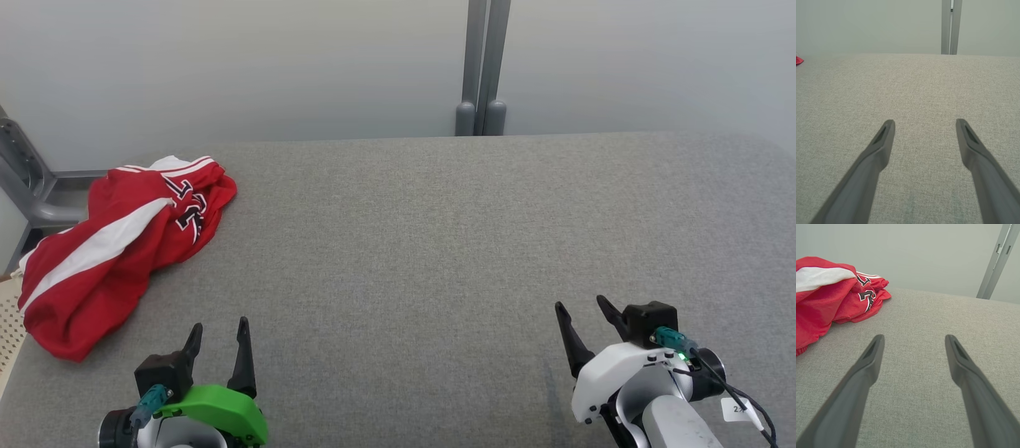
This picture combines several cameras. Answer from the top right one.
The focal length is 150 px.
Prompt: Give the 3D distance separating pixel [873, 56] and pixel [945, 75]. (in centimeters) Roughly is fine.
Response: Estimated: 24 centimeters.

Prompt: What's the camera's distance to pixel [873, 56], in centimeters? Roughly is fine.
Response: I'd estimate 46 centimeters.

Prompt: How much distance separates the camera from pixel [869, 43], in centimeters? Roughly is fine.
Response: Estimated at 78 centimeters.

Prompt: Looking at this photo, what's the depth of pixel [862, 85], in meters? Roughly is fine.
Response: About 0.33 meters.

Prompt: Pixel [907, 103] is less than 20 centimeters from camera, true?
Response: No

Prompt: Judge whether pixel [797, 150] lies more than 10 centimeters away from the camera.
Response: Yes

